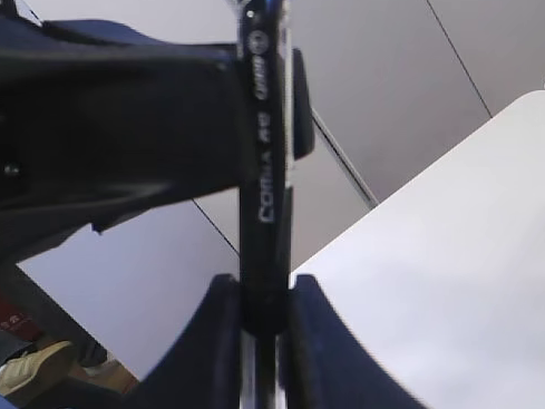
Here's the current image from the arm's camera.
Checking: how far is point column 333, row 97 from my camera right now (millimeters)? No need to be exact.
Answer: 1368 mm
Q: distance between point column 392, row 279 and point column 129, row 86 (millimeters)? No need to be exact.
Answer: 630 mm
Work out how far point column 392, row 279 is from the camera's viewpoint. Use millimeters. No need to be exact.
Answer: 690 mm
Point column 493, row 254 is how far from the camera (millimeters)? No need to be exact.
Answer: 618 mm
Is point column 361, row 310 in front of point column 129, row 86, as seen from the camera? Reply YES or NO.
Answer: NO
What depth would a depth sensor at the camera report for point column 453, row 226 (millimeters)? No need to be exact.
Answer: 696 mm
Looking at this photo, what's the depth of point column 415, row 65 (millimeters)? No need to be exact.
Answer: 1407 mm
